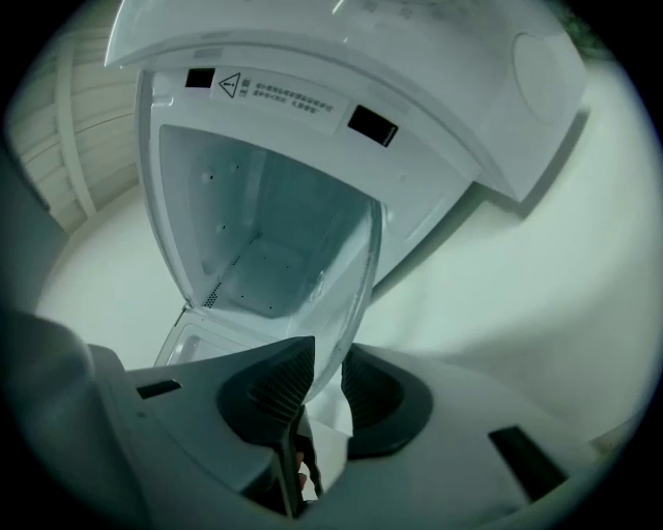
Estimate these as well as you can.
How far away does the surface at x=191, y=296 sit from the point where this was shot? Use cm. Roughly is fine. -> Its depth is about 21 centimeters.
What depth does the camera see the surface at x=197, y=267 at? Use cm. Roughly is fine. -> Depth: 19 centimeters.
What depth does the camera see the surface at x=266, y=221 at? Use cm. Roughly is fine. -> That's 38 centimeters.
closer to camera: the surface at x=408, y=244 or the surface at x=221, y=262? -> It looks like the surface at x=408, y=244 is nearer.
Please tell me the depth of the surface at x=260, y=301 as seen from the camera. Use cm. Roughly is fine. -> Around 31 centimeters.
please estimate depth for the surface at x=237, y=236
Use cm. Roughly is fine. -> About 31 centimeters from the camera.
